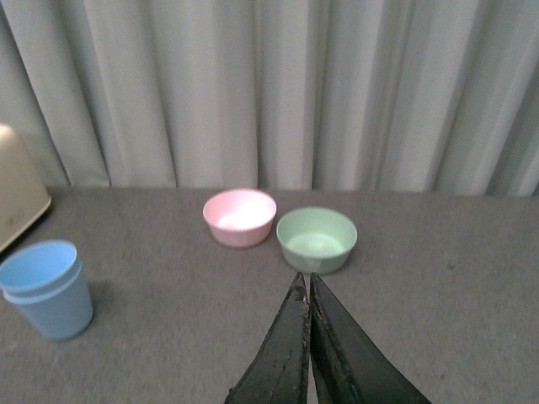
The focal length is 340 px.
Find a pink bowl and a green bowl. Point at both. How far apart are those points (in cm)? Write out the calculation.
Pink bowl: pixel (238, 215), depth: about 59.8 cm
Green bowl: pixel (317, 237), depth: about 54.6 cm
Difference in the image plane: about 13.7 cm
Depth difference = 59.8 - 54.6 = 5.2 cm
Distance = sqrt(difference in the image plane^2 + depth difference^2) = sqrt(13.7^2 + 5.2^2) = 14.7 cm
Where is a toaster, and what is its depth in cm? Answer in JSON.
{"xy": [25, 198], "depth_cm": 55.8}
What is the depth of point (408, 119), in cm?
64.4
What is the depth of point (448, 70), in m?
0.563
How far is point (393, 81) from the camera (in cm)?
62.2
